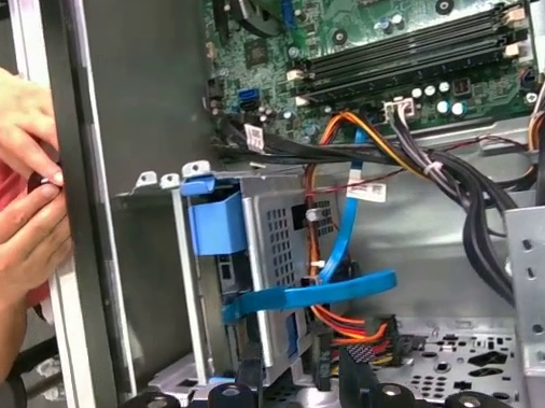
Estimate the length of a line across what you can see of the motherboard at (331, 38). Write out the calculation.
Real span ≈ 24.9 cm
Edges: (207, 38), (530, 38)
Apparent span = 530 − 207 = 323 px
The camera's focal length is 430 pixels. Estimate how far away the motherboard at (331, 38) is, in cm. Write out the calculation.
Distance = focal length × real span / apparent span = 430 × 24.9 / 323 = 33.1 cm
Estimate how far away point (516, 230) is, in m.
0.15
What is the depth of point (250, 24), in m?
0.29
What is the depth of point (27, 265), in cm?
44.2
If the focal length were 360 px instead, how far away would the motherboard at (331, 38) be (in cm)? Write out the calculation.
Distance = focal length × real span / apparent span = 360 × 24.9 / 323 = 27.8 cm
